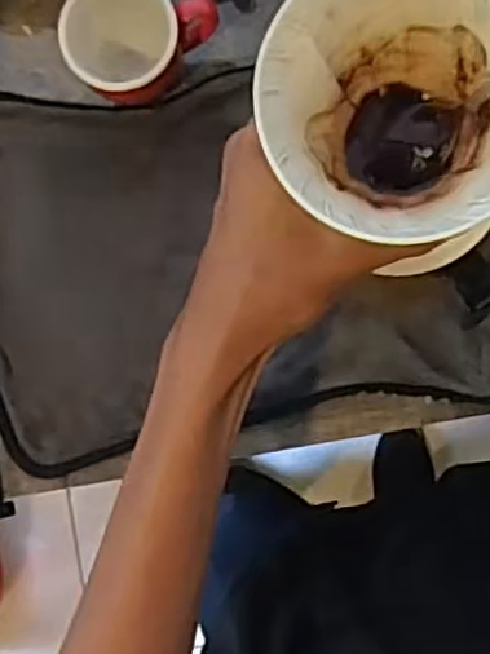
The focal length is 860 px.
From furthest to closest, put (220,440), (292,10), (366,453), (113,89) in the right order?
1. (366,453)
2. (113,89)
3. (220,440)
4. (292,10)

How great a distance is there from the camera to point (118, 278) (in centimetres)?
52.2

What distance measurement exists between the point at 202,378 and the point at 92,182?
0.212 m

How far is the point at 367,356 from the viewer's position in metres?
0.498

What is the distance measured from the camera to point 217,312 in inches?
14.38

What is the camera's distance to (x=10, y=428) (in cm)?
52.5

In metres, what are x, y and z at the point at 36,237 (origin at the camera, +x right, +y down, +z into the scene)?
(-0.124, -0.053, 0.533)

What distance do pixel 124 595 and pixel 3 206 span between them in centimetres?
28.2

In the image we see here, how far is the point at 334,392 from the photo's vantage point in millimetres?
502

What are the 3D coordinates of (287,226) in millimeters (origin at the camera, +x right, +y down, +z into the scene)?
(18, -41, 358)

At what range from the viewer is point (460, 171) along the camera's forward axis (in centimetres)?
36.6

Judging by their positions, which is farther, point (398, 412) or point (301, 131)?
point (398, 412)

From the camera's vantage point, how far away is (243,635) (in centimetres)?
49.2

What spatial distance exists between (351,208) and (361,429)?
0.190 meters

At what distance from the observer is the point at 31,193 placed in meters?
0.535

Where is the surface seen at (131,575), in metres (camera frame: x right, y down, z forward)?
(-0.047, 0.102, 0.348)

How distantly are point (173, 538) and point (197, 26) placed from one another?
295 millimetres

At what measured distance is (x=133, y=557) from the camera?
34.9 cm

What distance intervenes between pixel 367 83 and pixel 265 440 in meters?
0.218

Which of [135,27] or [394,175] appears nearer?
[394,175]

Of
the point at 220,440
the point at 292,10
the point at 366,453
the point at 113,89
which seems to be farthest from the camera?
the point at 366,453

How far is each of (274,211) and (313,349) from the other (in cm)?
16.0

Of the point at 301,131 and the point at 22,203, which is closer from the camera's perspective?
the point at 301,131
